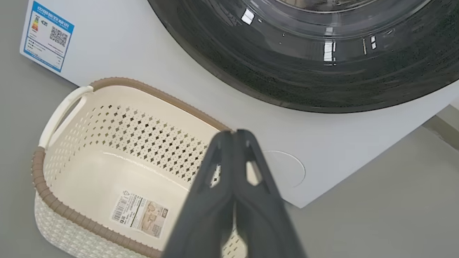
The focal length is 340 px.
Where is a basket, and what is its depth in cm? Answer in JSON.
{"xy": [123, 141], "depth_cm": 54.1}
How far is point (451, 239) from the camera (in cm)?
92.9
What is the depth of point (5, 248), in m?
0.390
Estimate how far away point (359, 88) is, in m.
0.436
